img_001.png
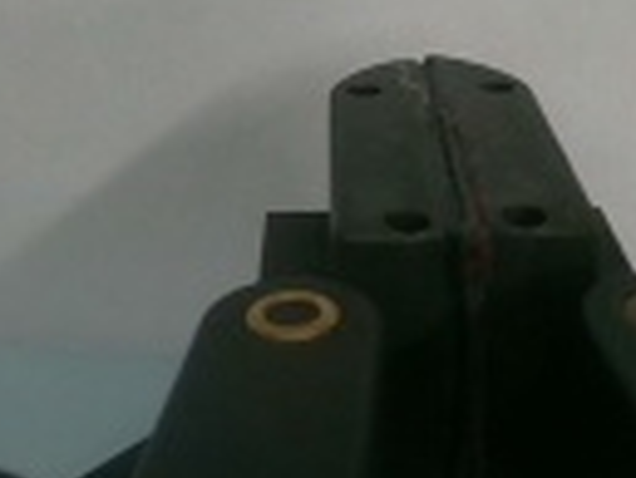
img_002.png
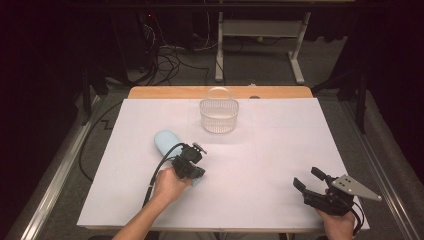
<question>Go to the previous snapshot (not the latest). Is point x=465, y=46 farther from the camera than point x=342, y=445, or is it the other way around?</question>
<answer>Point x=465, y=46 is further away.</answer>
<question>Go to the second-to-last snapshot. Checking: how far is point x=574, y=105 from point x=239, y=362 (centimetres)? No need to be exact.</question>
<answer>Straight line: 6 centimeters.</answer>
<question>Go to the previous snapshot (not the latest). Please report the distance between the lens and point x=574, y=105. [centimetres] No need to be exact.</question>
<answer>Roughly 12 centimeters.</answer>
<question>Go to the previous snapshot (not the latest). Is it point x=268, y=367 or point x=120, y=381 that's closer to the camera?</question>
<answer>The nearer one is point x=268, y=367.</answer>
